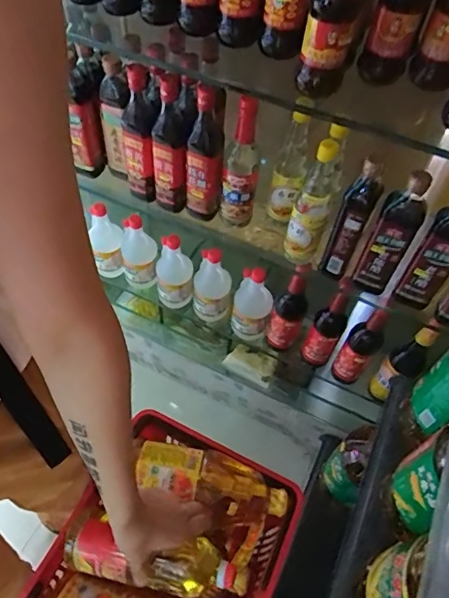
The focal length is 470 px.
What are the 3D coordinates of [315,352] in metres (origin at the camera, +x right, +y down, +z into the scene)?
(0.212, 0.126, 1.089)

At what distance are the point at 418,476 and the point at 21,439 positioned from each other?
1.760 ft

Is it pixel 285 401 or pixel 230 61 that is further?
pixel 285 401

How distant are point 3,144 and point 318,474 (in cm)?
121.5

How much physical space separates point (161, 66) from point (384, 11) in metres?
0.356

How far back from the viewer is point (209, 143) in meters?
0.810

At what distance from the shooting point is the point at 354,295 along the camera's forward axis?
2.962 ft

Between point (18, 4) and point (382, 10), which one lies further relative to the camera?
point (382, 10)

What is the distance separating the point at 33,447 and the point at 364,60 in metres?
0.673

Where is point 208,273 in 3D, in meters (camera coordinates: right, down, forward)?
(-0.038, -0.059, 1.070)

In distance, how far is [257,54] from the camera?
769 millimetres

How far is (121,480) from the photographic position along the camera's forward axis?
512 millimetres

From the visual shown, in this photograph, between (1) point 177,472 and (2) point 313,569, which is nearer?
(1) point 177,472

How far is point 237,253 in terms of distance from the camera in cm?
130.1

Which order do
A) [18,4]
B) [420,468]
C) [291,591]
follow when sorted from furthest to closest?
1. [291,591]
2. [420,468]
3. [18,4]

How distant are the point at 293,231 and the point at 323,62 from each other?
0.975 ft

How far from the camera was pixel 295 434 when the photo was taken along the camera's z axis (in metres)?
1.481

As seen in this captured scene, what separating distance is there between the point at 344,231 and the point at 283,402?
0.691 metres

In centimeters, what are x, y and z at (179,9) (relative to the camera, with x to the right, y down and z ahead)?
(-6.8, -43.8, 71.5)

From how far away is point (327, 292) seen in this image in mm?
1107

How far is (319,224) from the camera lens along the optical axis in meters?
0.818

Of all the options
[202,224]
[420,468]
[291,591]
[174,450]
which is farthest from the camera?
[202,224]

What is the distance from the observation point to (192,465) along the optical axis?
72.8cm
